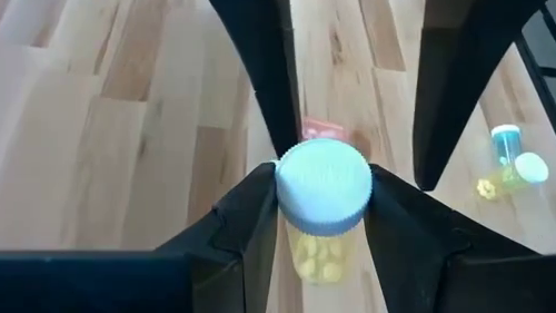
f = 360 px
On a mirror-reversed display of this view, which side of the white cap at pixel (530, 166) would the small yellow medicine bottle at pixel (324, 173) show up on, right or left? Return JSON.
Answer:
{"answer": "right"}
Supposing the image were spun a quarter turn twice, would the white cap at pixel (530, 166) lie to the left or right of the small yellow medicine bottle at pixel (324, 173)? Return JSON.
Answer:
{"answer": "left"}
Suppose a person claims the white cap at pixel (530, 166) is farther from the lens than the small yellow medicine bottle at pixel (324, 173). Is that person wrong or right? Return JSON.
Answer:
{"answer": "right"}
